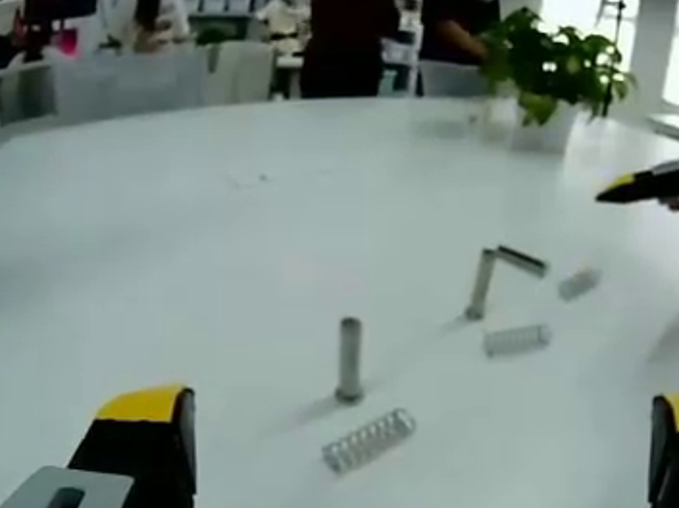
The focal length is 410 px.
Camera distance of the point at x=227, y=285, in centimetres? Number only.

34.1

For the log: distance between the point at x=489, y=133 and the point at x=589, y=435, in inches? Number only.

33.8

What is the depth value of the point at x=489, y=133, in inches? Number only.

36.2

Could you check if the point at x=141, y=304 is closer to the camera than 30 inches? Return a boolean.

true

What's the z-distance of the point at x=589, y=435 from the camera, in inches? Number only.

7.8

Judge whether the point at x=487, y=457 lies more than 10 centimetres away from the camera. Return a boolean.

true

